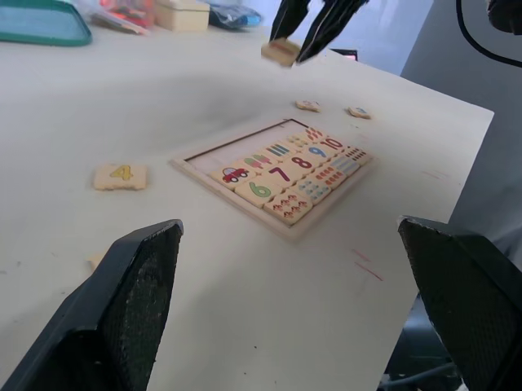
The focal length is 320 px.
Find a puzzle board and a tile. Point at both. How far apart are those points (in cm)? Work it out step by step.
Puzzle board: at (283, 171), depth ~ 29.3 cm
Tile: at (289, 207), depth ~ 25.0 cm
Difference across the image ~ 3.1 cm
Depth difference = 29.3 - 25.0 = 4.3 cm
Total distance = sqrt(difference across the image**2 + depth difference**2) = sqrt(3.1**2 + 4.3**2) = 5.3 cm
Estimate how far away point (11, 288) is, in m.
0.154
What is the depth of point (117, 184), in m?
0.230
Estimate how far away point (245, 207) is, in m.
0.243
